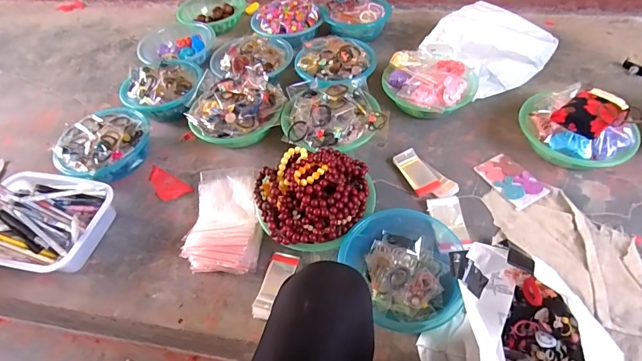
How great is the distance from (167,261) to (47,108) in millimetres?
703

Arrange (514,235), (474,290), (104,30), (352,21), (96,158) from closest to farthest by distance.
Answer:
(474,290) → (514,235) → (96,158) → (352,21) → (104,30)

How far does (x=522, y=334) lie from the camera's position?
562 mm

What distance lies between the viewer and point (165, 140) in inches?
39.93

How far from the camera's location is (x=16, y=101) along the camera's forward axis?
4.072ft

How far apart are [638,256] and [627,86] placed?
576mm

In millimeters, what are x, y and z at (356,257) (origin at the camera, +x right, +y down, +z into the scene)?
(67, 146, 703)

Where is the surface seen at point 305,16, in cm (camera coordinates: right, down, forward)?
(-5.0, -52.4, 119.6)

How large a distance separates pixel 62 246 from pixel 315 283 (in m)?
0.578

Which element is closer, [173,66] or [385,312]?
[385,312]

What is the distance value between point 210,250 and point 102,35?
1.141 metres

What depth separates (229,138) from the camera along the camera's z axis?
0.910 metres

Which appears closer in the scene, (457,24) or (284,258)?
(284,258)

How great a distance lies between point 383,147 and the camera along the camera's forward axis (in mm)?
930

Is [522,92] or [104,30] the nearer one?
[522,92]

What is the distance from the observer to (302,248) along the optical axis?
713mm

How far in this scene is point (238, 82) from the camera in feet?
3.207

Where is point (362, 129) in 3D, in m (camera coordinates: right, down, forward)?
(0.099, -0.121, 0.883)

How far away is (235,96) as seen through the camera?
36.55 inches

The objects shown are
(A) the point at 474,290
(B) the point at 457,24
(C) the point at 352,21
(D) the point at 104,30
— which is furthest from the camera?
(D) the point at 104,30

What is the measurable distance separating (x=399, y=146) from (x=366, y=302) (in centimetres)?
50.4

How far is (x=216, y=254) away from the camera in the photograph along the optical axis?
722 millimetres

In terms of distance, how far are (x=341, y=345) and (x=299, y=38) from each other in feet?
3.218
